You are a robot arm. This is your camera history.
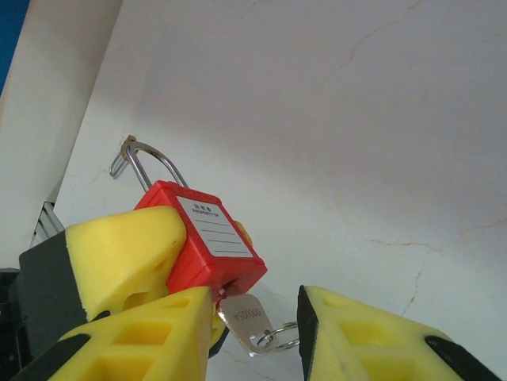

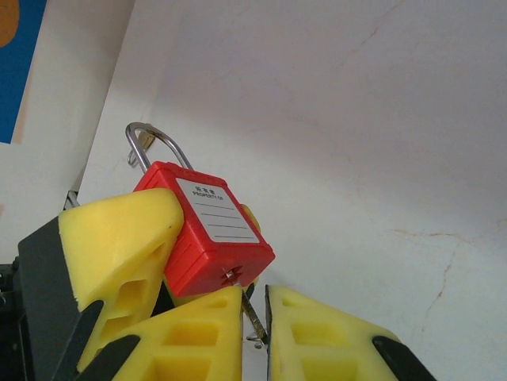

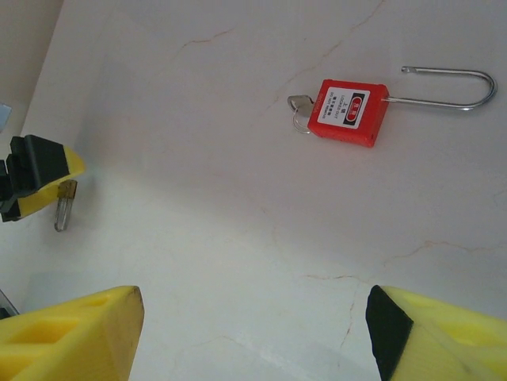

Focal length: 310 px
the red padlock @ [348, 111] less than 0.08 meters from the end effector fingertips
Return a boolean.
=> false
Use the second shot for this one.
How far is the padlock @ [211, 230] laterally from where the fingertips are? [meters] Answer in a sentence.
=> It comes to 0.015 meters to the left.
